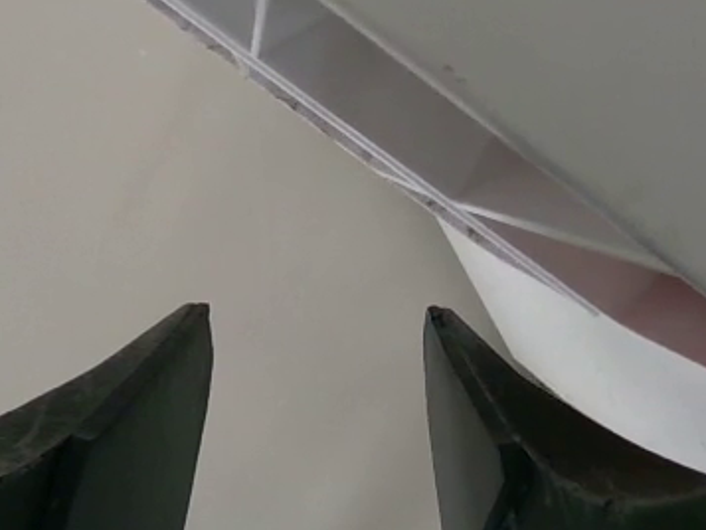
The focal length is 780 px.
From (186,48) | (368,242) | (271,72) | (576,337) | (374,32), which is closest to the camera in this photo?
(374,32)

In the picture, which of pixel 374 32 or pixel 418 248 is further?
pixel 418 248

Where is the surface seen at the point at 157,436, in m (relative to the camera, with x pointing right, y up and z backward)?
(-0.028, -0.024, -0.111)

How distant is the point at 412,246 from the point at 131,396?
29.05 inches

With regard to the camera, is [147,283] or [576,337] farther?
[147,283]

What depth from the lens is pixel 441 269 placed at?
83.8 centimetres

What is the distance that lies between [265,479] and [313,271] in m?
0.236

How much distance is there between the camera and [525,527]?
2.69 inches

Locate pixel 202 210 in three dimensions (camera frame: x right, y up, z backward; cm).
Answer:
(-15.5, 5.7, -80.0)

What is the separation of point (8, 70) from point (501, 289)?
20.51 inches

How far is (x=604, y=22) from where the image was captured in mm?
78

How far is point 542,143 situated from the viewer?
0.079m

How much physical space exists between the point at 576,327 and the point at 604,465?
17.66 inches

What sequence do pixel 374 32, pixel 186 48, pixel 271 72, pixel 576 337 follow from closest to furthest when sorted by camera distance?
pixel 374 32
pixel 271 72
pixel 576 337
pixel 186 48

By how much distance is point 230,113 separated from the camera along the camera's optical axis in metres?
0.784

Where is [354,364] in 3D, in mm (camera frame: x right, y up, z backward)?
(2, -107, -848)

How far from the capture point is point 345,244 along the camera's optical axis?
0.823 metres

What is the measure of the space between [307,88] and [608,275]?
0.081 metres

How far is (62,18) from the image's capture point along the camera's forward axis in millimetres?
750

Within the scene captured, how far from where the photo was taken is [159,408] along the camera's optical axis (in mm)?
111

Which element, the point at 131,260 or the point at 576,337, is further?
the point at 131,260

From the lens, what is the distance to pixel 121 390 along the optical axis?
10.0 centimetres

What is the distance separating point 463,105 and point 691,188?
0.086 ft
